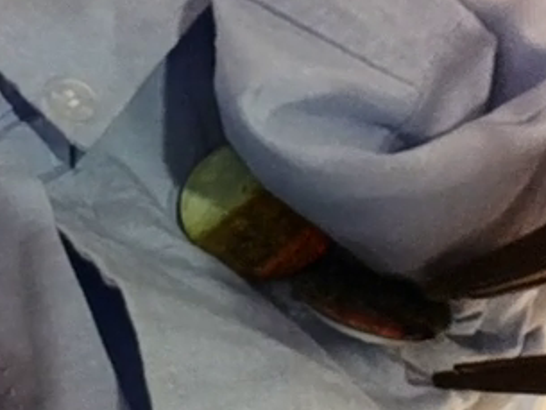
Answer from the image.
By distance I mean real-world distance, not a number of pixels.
Find the distance between pixel (269, 373) and pixel (17, 226). Tell me briefly. -> About 4.9 cm, straight-line.
How far back from pixel (17, 226) is pixel (172, 217) along the optical axis? Answer in a sentence. -> Pixel (172, 217) is farther by 6.6 cm.
between pixel (505, 283) and pixel (269, 373) which is further from camera
Answer in a sentence. -> That would be pixel (505, 283).
What's the distance to pixel (426, 384) from the camera position? Tell me briefly. -> 14.1 cm, roughly.
Measure the straight-line distance from pixel (494, 58) to pixel (484, 33). Tell me briefly. -> approx 0.7 cm
Say the depth of pixel (484, 33). Answer in a sentence. -> The depth is 14.8 cm.
distance camera pixel (494, 58)
Answer in a sentence. -> That's 15.1 cm.
